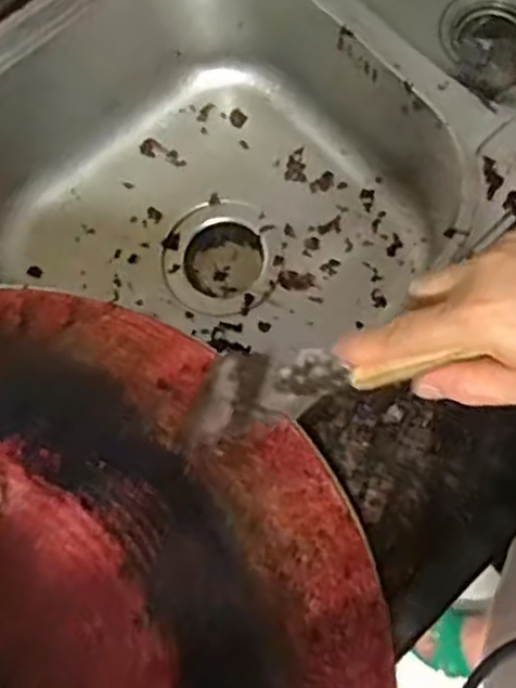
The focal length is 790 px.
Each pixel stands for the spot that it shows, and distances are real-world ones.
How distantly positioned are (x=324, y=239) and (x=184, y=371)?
0.322 meters

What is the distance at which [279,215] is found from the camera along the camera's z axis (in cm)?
75.5

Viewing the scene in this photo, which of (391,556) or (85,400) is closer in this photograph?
(85,400)

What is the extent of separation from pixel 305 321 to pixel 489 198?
0.741 feet

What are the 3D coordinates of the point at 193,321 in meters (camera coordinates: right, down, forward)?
(-0.058, -0.024, 0.735)

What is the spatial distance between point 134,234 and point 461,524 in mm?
435

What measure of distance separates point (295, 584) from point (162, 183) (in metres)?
0.473

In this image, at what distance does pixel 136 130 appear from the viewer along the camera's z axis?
0.785 metres

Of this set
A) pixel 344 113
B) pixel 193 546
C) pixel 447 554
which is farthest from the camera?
pixel 344 113

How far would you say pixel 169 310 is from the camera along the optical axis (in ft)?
2.425

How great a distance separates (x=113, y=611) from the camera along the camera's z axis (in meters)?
0.368

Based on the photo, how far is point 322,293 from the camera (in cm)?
72.8

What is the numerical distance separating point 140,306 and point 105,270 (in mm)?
50

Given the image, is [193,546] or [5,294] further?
[5,294]

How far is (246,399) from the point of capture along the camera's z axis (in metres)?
0.419

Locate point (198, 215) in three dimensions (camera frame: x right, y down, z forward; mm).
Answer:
(-57, -129, 767)

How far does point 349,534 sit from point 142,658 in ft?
0.440

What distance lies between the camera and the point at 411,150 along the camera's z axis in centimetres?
69.8

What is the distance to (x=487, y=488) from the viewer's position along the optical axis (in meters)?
0.462

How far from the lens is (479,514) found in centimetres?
45.9

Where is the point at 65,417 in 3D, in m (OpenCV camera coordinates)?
(-0.095, 0.034, 0.410)

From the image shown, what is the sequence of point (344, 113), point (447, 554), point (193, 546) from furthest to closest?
point (344, 113), point (447, 554), point (193, 546)
